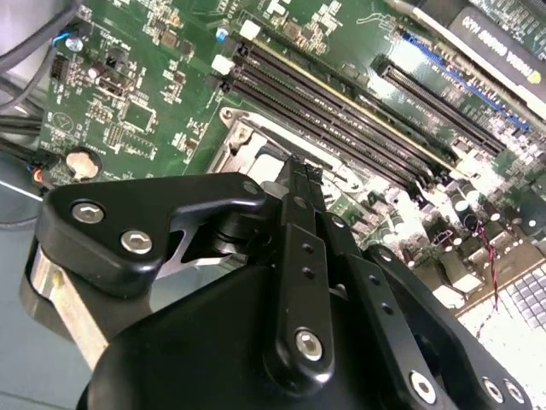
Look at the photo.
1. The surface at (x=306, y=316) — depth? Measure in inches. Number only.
2.7
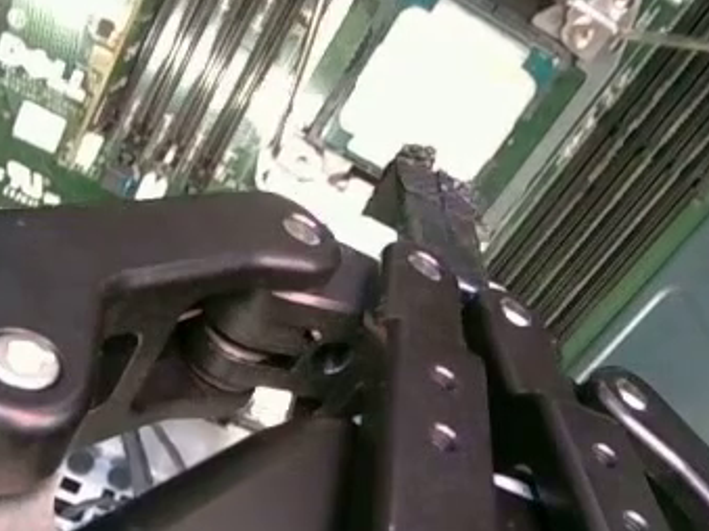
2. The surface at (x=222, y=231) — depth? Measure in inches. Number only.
4.1
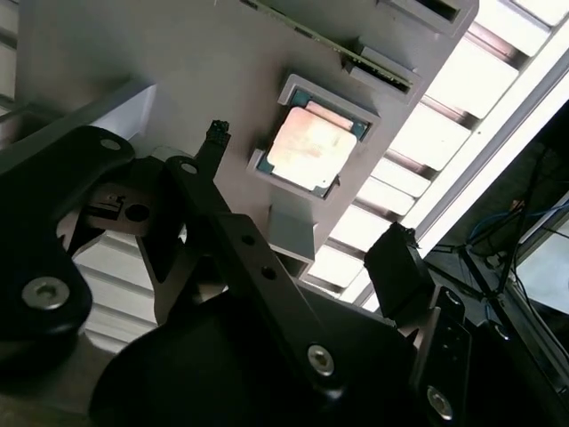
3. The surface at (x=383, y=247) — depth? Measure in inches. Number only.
5.7
